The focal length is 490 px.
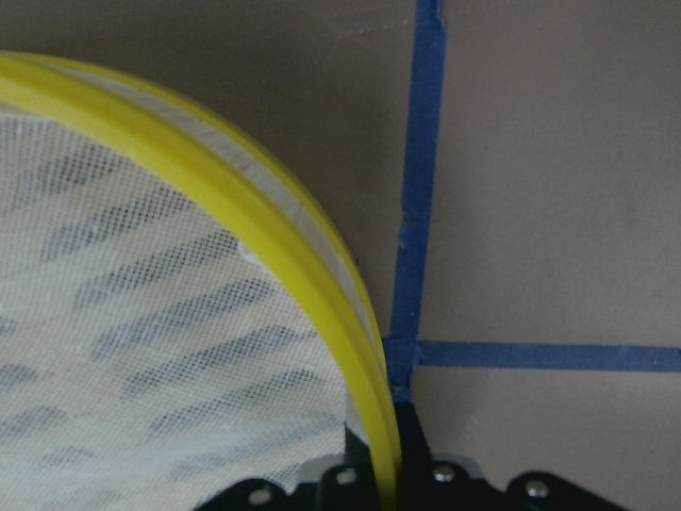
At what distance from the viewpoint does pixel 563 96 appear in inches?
6.00

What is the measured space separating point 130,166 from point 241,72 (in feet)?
0.150

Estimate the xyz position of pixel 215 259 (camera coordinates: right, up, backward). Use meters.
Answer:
(-0.036, -0.002, -0.135)

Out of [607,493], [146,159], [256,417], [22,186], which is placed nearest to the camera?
[146,159]

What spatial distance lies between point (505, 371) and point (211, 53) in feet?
0.480

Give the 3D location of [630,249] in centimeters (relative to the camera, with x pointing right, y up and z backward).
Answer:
(9.6, 0.1, -16.7)

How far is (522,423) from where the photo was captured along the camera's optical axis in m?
0.187

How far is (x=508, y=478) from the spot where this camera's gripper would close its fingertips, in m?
0.070

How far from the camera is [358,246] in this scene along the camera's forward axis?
0.165m

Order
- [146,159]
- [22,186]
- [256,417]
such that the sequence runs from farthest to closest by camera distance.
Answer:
[256,417], [22,186], [146,159]

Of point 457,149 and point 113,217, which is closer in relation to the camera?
point 113,217

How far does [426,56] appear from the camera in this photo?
148 mm

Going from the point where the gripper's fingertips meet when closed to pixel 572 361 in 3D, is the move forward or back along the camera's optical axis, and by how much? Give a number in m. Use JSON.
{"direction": "forward", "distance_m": 0.019}

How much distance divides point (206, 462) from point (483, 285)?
107 millimetres

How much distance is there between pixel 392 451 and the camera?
0.378 feet

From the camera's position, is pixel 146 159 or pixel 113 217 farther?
pixel 113 217

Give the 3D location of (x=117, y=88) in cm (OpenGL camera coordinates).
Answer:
(-4.6, 3.3, -9.8)

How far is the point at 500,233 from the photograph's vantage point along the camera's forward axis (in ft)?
0.540

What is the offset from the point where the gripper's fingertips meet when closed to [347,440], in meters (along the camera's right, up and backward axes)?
(-0.011, 0.010, 0.028)

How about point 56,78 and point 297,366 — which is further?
point 297,366

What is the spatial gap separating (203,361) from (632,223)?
0.477 ft

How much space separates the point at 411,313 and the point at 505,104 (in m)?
0.075

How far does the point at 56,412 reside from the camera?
0.482 feet

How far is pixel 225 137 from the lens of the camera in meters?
0.115

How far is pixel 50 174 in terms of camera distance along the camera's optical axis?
0.414 feet

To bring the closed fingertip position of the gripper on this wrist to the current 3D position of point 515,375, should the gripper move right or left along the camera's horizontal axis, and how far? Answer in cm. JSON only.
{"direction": "right", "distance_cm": 5.1}

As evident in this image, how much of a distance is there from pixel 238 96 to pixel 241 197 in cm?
6.9
